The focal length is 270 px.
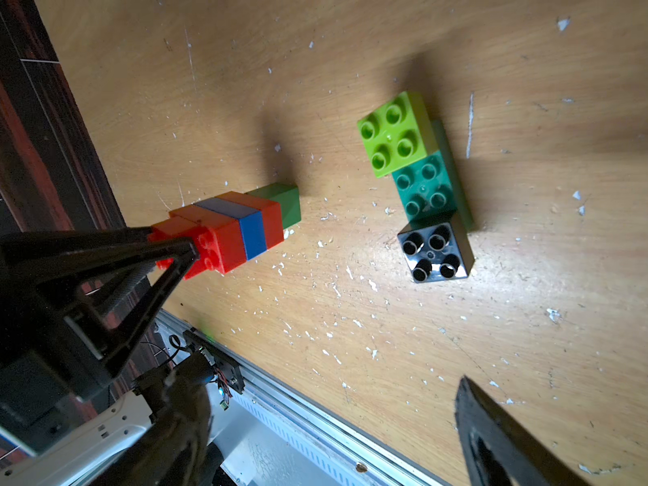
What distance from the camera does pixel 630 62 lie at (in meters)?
0.11

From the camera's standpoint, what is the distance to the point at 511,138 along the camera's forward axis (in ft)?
0.46

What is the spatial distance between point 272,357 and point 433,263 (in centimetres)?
32.4

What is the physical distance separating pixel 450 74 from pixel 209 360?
0.59m

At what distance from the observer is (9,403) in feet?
0.38

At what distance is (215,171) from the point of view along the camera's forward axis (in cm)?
32.1

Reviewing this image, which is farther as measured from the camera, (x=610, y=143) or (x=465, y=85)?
(x=465, y=85)

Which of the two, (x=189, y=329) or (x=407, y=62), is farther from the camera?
(x=189, y=329)

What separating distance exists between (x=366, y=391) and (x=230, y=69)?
0.33 m

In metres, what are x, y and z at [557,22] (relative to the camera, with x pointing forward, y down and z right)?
(0.117, -0.090, 0.102)

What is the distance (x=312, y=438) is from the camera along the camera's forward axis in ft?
1.33

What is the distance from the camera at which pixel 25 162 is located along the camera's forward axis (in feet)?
1.94

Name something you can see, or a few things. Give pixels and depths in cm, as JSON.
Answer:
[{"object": "lime brick", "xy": [394, 132], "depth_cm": 13.9}, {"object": "teal bar", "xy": [425, 189], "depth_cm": 15.8}]

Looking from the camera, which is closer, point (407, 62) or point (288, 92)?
point (407, 62)

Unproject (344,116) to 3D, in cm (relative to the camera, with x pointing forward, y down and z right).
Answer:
(19.5, -8.5, 1.5)

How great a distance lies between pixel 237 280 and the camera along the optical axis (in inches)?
15.22

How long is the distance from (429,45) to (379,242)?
0.12 metres

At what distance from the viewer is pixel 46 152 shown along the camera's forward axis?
0.61 metres
